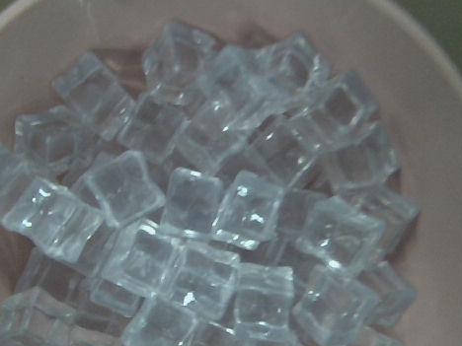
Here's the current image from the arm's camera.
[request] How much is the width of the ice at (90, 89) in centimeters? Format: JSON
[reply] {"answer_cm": 1.9}
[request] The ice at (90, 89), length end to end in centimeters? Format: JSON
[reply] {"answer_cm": 2.8}
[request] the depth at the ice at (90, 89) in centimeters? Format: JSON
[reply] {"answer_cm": 17.1}
